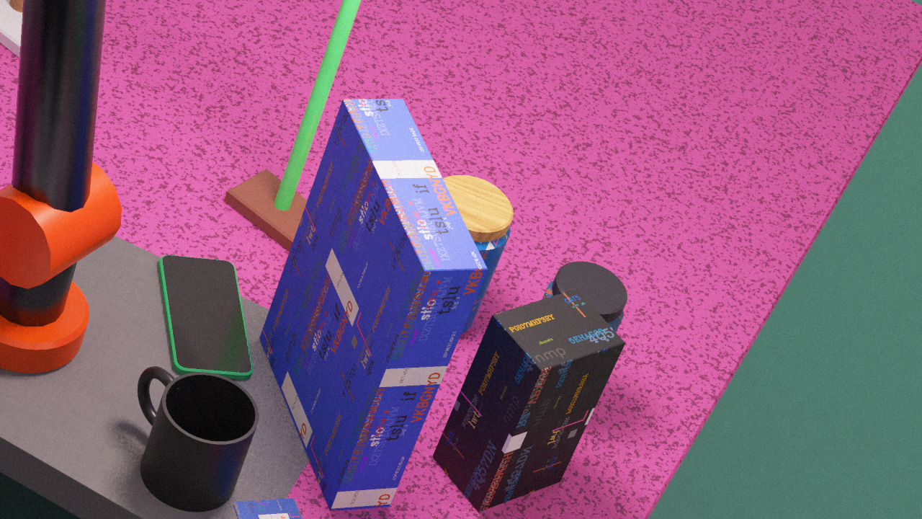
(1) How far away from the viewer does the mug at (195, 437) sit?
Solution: Somewhere near 2.06 m.
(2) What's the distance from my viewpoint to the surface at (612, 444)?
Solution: I'd estimate 2.32 m.
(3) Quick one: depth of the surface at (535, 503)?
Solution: It's roughly 2.24 m from the lens.
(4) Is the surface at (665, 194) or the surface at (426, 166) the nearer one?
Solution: The surface at (426, 166) is closest.
